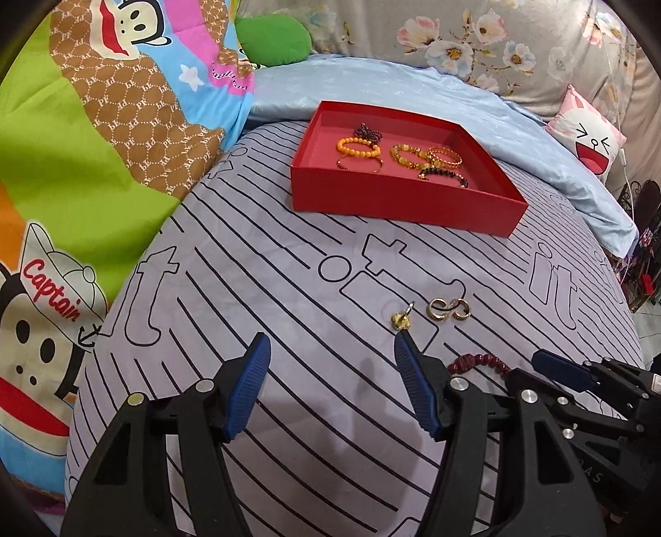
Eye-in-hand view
The camera sees the spot at pixel <439, 89> at a depth of 25 inches.
Comparing the spot at pixel <447, 101> with the spot at pixel <305, 337>, the nearer to the camera is the spot at pixel <305, 337>.
The distance separating the spot at pixel <218, 199> and the spot at pixel <515, 359> is roughly 12 inches.
The distance between the camera and the spot at pixel <221, 286> comes out to 7 inches.
Taking depth into account, the spot at pixel <221, 286> and the spot at pixel <439, 89> are 35 inches apart.
Judging by eye, the spot at pixel <218, 199> is 10 inches from the camera.
Measured from the camera, the spot at pixel <515, 359> is 6 inches away.
From the viewpoint of this photo, the spot at pixel <399, 148> is 13 inches away.
